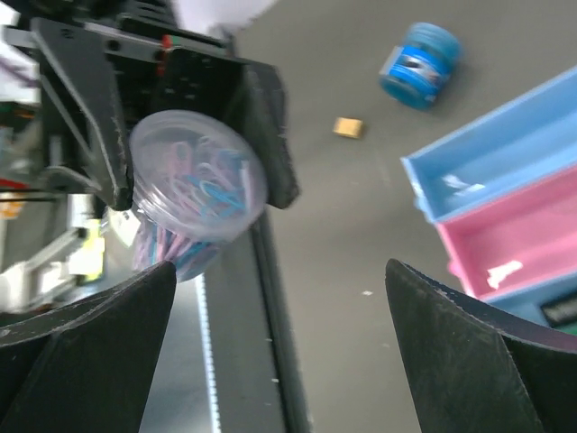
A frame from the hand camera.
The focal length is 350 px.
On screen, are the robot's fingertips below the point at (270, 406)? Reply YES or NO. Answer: NO.
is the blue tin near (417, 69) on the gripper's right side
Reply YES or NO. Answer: YES.
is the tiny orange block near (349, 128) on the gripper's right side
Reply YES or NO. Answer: YES.
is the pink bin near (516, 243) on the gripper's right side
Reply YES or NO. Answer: YES.
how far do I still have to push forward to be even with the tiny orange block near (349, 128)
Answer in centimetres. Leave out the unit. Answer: 31.6
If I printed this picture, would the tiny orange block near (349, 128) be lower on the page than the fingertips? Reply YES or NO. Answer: NO.
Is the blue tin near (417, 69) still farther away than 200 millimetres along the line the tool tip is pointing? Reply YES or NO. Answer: YES.
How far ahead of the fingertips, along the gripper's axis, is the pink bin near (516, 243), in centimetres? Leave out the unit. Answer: 12.1
